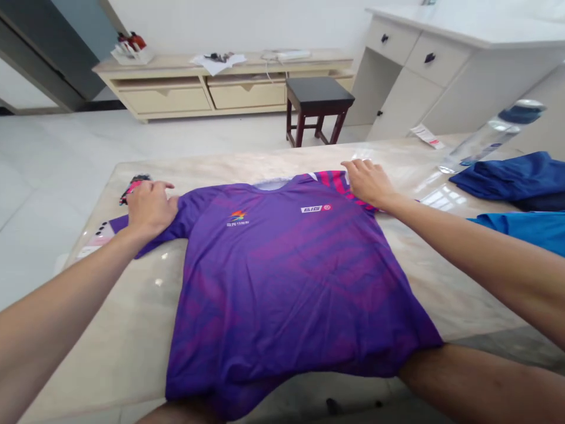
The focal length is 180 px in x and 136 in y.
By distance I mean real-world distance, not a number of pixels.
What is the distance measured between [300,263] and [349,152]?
533 millimetres

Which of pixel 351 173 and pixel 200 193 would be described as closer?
pixel 351 173

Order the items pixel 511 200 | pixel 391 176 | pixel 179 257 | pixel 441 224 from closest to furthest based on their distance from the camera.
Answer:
pixel 441 224 < pixel 179 257 < pixel 511 200 < pixel 391 176

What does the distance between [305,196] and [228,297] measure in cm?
34.4

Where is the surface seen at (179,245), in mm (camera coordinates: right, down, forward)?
(-226, 100, 408)

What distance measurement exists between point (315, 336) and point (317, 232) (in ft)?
0.81

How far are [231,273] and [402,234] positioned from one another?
40.6 cm

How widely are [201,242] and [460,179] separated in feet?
2.44

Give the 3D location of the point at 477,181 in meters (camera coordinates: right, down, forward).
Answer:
(0.544, -0.113, 0.503)

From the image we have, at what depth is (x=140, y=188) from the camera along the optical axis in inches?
15.14

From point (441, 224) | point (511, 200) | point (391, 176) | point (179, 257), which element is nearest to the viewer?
point (441, 224)

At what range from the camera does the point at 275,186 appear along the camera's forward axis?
1.667 ft

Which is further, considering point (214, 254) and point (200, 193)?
point (200, 193)

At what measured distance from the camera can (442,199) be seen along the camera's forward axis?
0.54 m

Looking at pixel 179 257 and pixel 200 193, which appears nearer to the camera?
pixel 179 257

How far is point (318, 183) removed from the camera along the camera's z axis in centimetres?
50.6

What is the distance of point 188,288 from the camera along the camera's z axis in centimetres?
35.1

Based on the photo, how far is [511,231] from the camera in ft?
1.17

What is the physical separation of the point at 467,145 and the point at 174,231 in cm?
81.1

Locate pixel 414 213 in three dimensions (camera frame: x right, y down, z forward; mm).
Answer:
(223, 4, 304)

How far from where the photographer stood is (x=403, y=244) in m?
0.42

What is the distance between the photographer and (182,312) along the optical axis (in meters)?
0.33

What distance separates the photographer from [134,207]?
361 millimetres
